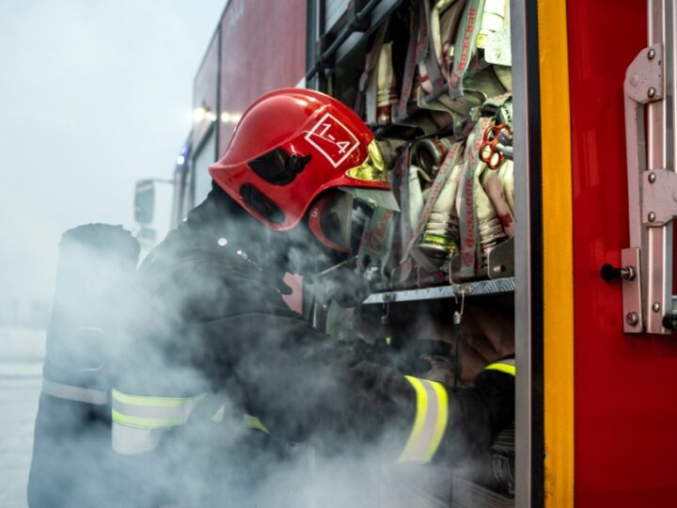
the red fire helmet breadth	25 centimeters
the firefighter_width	63 centimeters
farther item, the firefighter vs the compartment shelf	The compartment shelf
